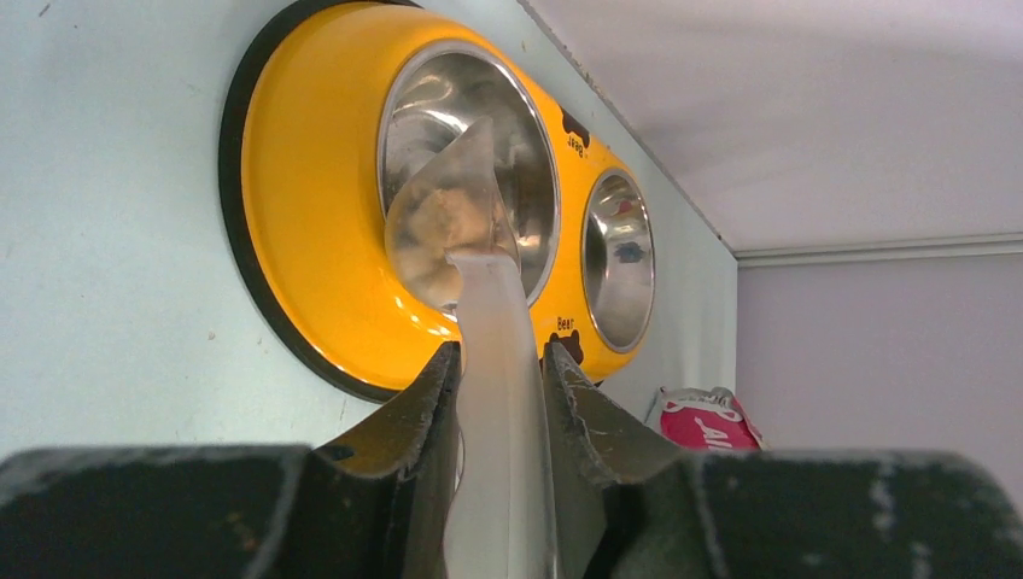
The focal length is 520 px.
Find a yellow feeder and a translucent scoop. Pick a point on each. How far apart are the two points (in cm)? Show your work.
Yellow feeder: pixel (367, 79), depth ≈ 20.5 cm
Translucent scoop: pixel (445, 214), depth ≈ 18.0 cm
Offset across the image ≈ 6.7 cm
Depth offset = 20.5 - 18.0 = 2.5 cm
Total distance = √(offset across the image² + depth offset²) = √(6.7² + 2.5²) = 7.2 cm
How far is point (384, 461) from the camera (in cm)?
6.8
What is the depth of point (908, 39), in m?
0.400
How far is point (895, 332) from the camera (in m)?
0.838
